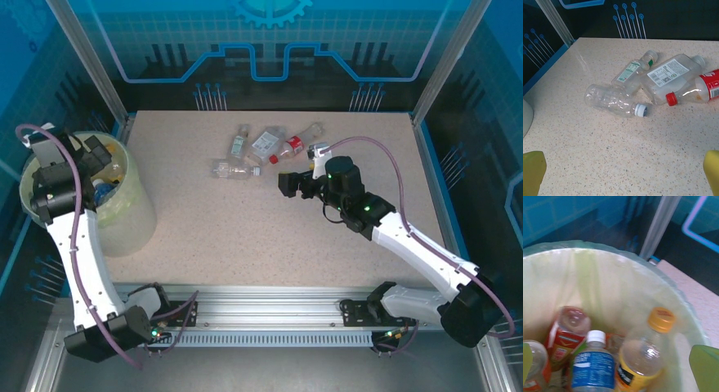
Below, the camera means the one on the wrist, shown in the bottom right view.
Depth-wise, along the approach, the blue-label bottle @ (593, 369) lies in front of the fingers by 3.2 inches.
The gap from the gripper tips to the orange-cap bottle @ (642, 355) is around 5.3 inches.
The left/right gap between the gripper fingers and the red-label bottle @ (565, 337) measures 3.2 inches to the left.
To center the blue-label bottle @ (593, 369) on the tool axis, the gripper moves 0.9 inches to the left and 4.8 inches down.
The red-label bottle @ (565, 337) has a depth from the camera of 11.2 inches.
